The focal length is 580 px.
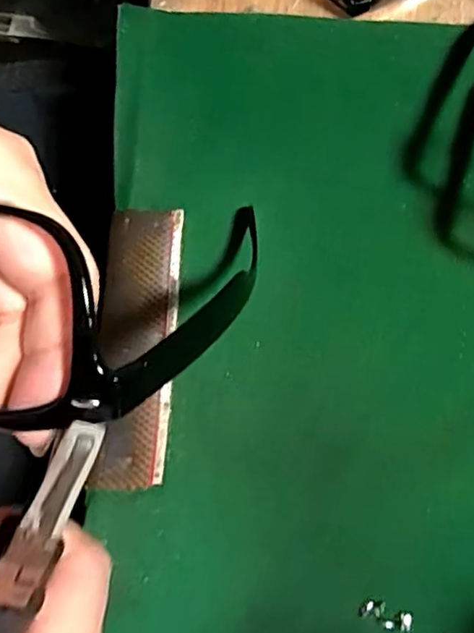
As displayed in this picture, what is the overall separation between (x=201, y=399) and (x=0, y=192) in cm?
15.3

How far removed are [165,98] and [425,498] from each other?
220mm

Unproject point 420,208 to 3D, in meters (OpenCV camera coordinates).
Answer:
(0.090, -0.052, 0.269)

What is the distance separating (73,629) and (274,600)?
12.8cm

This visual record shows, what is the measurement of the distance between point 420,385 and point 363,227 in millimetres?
77

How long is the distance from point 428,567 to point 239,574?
0.079 metres

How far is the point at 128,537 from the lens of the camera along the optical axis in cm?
28.4

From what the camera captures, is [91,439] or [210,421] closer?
[91,439]

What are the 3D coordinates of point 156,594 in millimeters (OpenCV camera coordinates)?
(-28, 107, 283)

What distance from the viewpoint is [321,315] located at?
0.277 metres

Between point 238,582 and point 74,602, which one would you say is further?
point 238,582

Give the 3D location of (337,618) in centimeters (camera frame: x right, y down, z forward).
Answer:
(4.5, 11.7, 27.0)

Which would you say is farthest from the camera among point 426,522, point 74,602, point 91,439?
point 426,522

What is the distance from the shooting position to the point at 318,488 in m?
0.272

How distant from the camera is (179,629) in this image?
28.0 cm

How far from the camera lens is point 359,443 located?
0.270 meters

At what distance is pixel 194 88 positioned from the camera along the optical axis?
0.924ft

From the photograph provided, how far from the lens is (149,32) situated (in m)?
0.281

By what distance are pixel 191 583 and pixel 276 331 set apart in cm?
10.5

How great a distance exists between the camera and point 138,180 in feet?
0.929

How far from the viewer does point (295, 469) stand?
10.81 inches

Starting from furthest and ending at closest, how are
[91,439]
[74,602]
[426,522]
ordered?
[426,522] > [74,602] > [91,439]

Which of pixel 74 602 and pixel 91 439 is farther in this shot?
pixel 74 602
